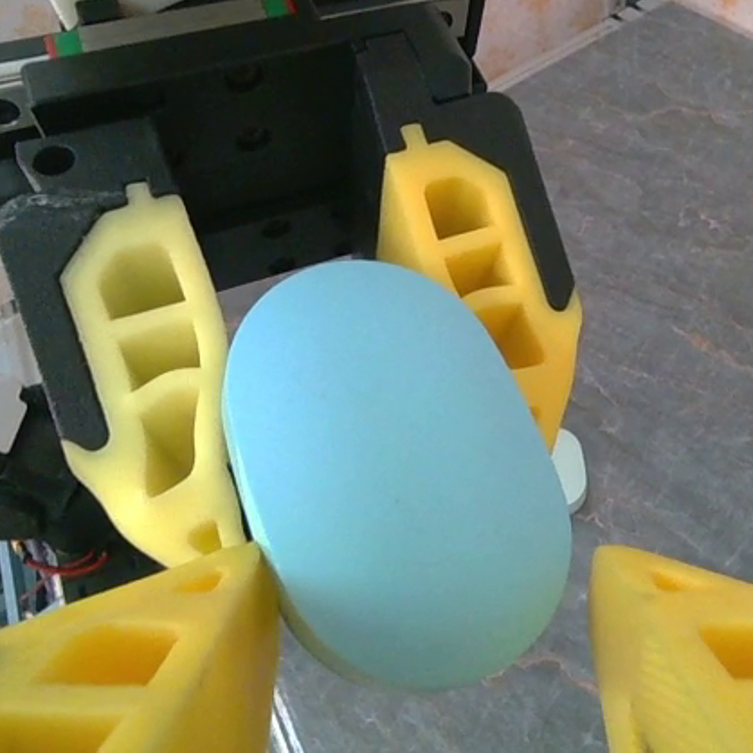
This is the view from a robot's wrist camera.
How wide is the pale mint oval case, for grasping purposes?
[1] 25 mm
[2] 40 mm
2
What is the true length of the pale mint oval case, not its size in pixels?
[1] 125 mm
[2] 59 mm
2
distance camera the pale mint oval case
[1] 20 mm
[2] 42 mm
[3] 196 mm
[4] 91 mm
4
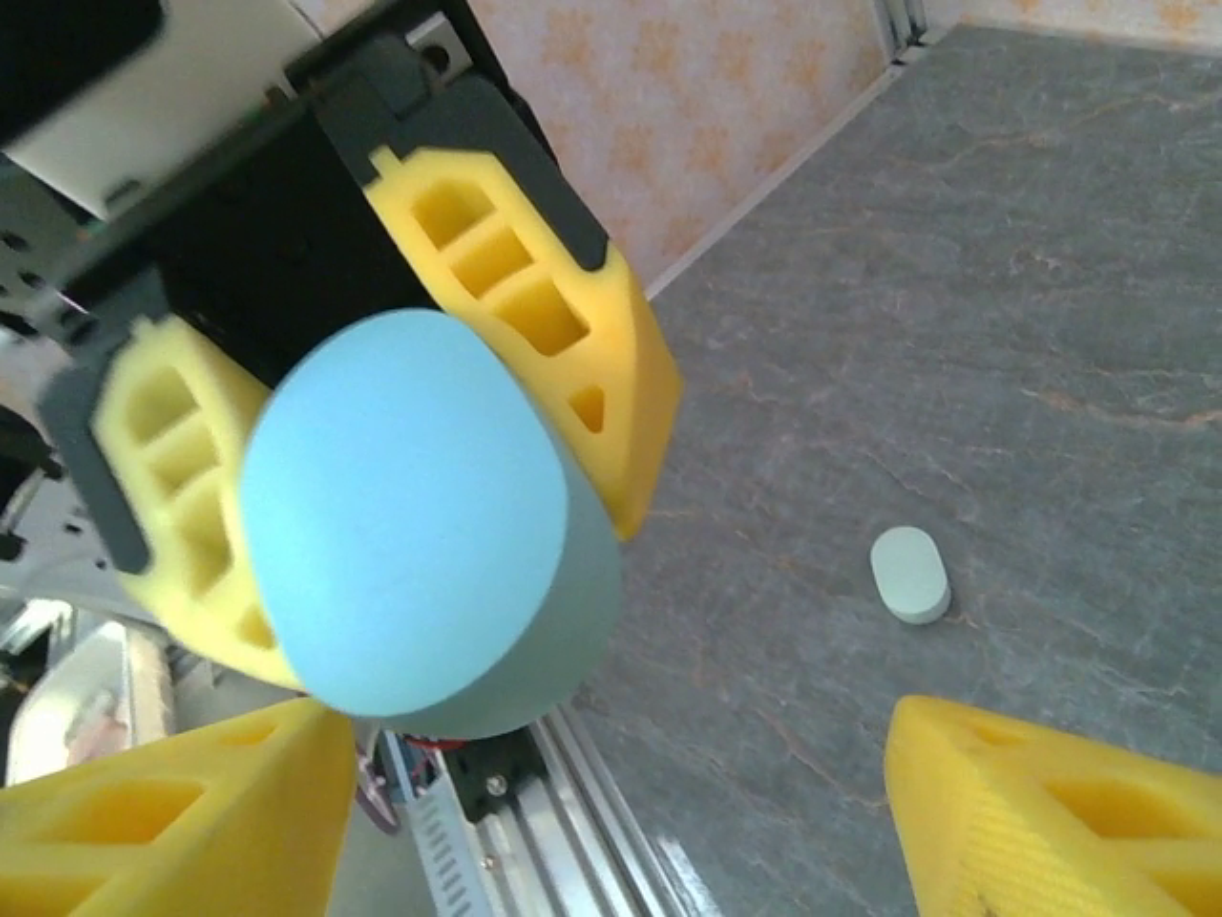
distance camera the pale mint oval case at <430, 535>
[1] 24 mm
[2] 80 mm
[3] 146 mm
[4] 44 mm
2
